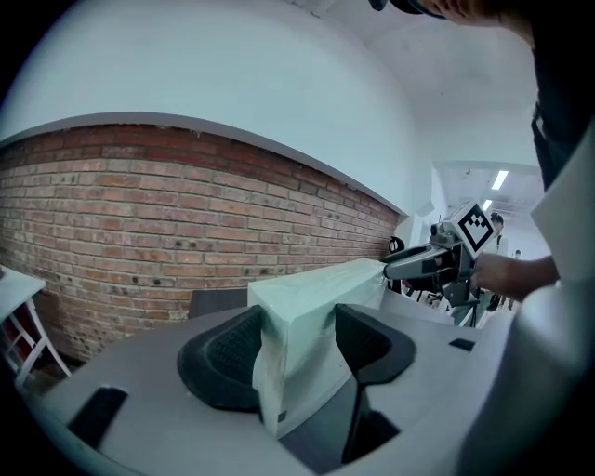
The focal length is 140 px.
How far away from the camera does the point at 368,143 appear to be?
0.767 m

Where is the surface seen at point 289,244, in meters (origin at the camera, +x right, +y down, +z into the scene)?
(-0.051, 0.047, 0.761)

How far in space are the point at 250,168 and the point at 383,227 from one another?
131.1 centimetres

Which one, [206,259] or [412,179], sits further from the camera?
[412,179]

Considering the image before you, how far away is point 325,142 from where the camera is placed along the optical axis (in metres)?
0.601

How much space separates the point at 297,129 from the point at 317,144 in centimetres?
11.4

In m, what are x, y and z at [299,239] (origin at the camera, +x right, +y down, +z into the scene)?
(0.005, 0.017, 0.790)

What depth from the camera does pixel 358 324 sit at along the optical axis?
6.7 centimetres

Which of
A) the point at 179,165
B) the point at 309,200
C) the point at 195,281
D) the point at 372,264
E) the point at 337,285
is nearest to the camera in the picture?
the point at 337,285

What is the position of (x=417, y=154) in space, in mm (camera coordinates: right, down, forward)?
(1468, -1010, 1271)

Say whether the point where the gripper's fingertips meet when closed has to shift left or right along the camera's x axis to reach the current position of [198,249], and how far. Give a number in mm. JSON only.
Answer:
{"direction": "left", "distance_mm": 438}

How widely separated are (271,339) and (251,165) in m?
0.662

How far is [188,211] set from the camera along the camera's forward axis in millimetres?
480

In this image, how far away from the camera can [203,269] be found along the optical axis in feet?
1.788

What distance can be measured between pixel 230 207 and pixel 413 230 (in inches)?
70.04

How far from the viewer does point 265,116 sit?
43.7 centimetres

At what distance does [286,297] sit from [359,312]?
4.9 centimetres

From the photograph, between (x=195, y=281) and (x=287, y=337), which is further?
(x=195, y=281)

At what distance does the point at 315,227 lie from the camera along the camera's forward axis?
835 millimetres

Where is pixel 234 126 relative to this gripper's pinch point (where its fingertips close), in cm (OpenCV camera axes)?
(-23.5, -44.1, 28.5)

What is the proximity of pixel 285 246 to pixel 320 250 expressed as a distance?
0.252 m

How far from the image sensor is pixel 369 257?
1.245 metres

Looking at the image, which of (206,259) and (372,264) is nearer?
(372,264)

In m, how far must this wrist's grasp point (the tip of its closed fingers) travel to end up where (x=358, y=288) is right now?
0.048

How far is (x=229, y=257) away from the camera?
0.601 meters

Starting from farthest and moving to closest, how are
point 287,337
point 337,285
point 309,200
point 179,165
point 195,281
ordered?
point 309,200 > point 195,281 > point 179,165 > point 337,285 > point 287,337

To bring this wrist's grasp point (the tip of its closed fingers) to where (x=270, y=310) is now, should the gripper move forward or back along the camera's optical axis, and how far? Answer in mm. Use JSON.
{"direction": "back", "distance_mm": 27}
